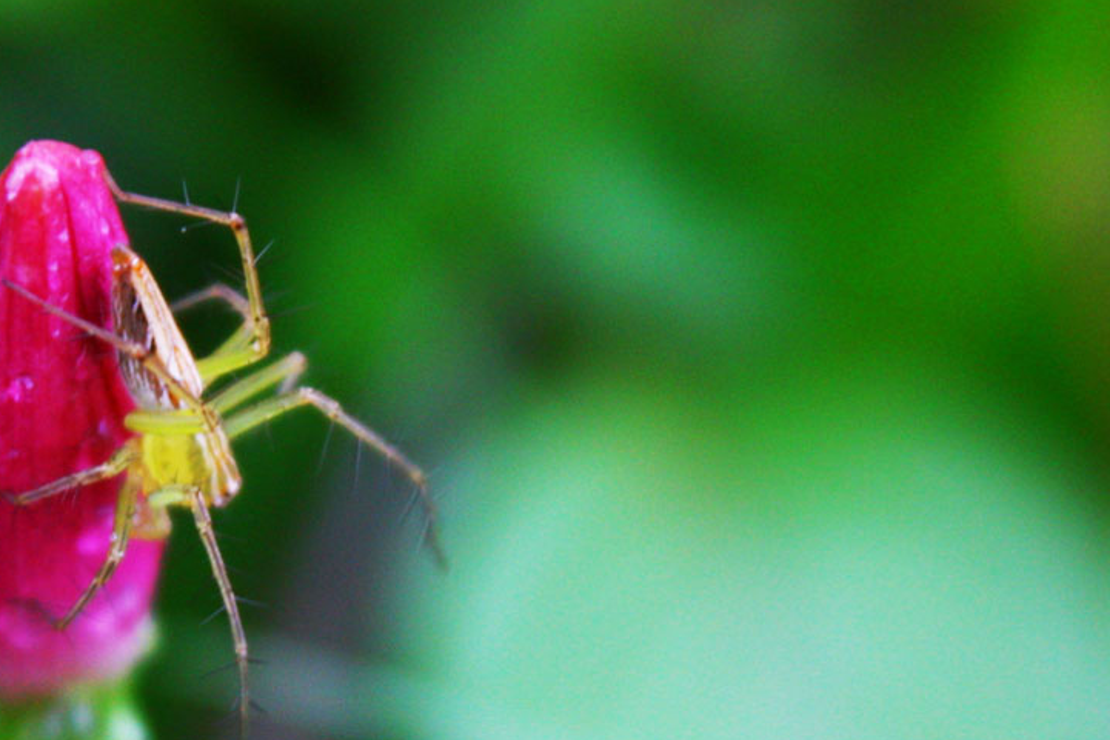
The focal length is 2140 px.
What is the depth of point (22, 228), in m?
0.04
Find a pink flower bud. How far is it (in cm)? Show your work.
Position in the image: (31, 434)
Opposite edges: (31, 145), (31, 690)
Size in pixels = 690 − 145 = 545 px
Physical size ≈ 1.1 cm
Distance = focal length × physical size ÷ size in pixels = 2140 × 1.1 ÷ 545 = 4.3 cm
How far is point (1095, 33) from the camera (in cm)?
7.5
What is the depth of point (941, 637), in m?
0.07
